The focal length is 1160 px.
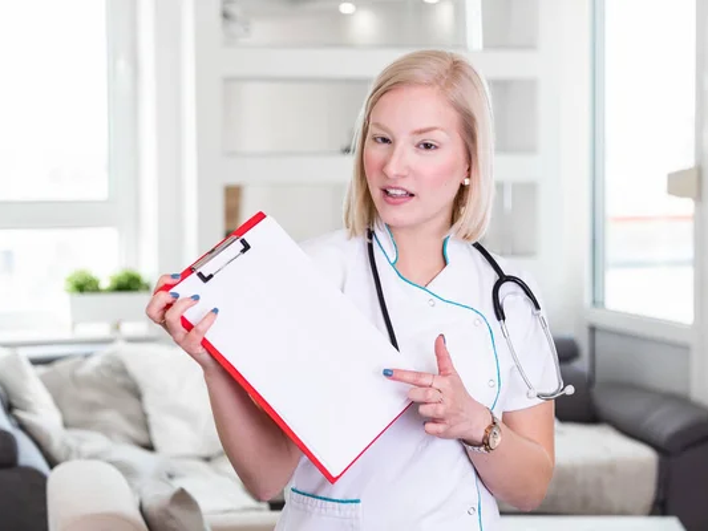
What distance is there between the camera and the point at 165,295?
1226 mm

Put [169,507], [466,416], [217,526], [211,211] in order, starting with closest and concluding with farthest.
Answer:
[466,416] < [169,507] < [217,526] < [211,211]

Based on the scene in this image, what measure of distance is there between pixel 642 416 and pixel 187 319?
2.91 metres

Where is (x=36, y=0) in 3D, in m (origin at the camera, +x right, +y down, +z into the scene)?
(-1.33, -1.11, 4.88)

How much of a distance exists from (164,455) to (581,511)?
4.29 ft

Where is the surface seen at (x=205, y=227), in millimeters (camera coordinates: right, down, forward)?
(-579, -147, 4523)

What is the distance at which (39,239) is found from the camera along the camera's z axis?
4.90 m

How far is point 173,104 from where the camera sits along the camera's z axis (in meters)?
4.71

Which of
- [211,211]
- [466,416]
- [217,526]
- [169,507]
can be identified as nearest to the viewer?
[466,416]

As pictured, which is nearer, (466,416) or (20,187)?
(466,416)

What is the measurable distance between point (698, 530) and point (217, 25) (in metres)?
2.54

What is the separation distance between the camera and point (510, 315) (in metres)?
1.40

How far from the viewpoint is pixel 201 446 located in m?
3.76

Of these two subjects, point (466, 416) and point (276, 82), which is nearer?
point (466, 416)

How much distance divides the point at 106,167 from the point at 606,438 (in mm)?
2440

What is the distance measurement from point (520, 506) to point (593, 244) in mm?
3503

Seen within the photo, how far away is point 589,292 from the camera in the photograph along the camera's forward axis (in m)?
4.82

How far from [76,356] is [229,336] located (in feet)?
9.80

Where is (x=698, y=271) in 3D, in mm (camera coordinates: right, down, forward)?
(1155, 20, 3913)

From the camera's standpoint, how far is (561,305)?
4.82 m

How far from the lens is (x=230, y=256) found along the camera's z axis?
1.28m

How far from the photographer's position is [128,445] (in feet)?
12.0
